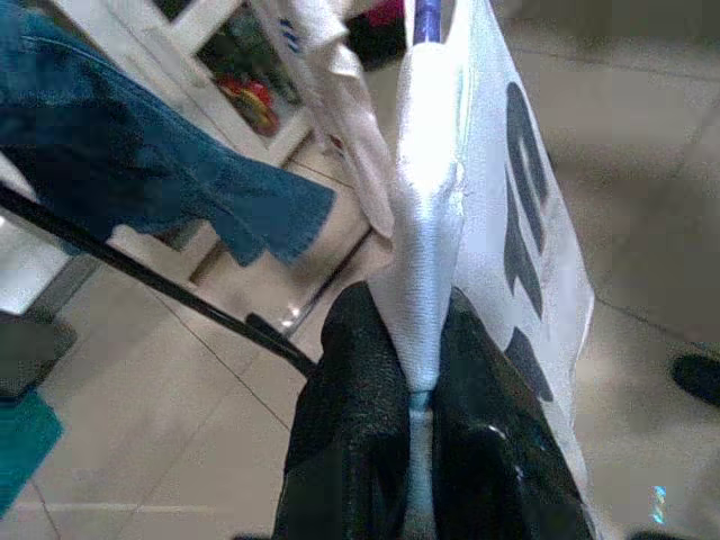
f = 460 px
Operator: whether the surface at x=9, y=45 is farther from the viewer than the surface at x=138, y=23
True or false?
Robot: False.
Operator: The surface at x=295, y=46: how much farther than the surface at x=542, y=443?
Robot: I'd say 20.8 inches.
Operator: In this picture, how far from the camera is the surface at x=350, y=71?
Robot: Maybe 22.5 inches.
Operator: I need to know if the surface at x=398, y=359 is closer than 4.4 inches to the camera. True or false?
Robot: True.
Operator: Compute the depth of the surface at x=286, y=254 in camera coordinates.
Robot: It's roughly 21.3 inches from the lens.
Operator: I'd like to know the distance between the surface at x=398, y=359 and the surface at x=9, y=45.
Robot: My estimate is 16.9 inches.
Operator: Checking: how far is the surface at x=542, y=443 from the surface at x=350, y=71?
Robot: 23.0 inches
